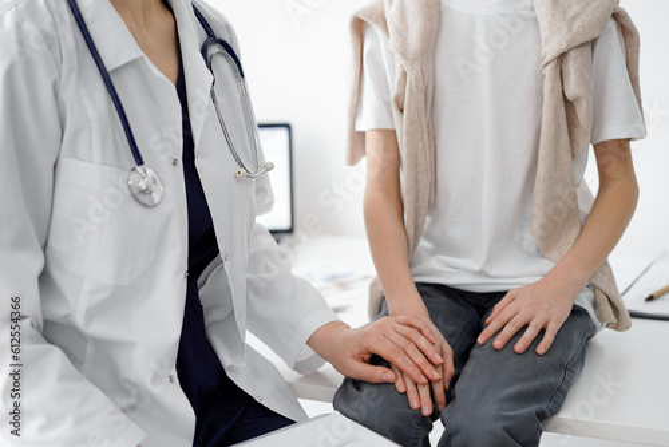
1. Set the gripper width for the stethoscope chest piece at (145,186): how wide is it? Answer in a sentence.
The span of the stethoscope chest piece at (145,186) from edge to edge is 4.6 centimeters.
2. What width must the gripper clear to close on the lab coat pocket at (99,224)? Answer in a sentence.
For the lab coat pocket at (99,224), the width is 10.3 centimeters.
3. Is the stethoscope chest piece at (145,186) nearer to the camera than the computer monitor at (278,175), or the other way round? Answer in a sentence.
Measured from the camera, the closer of the computer monitor at (278,175) and the stethoscope chest piece at (145,186) is the stethoscope chest piece.
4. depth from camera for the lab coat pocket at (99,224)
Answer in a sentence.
Seen from the camera, the lab coat pocket at (99,224) lies at a depth of 116.8 centimeters.
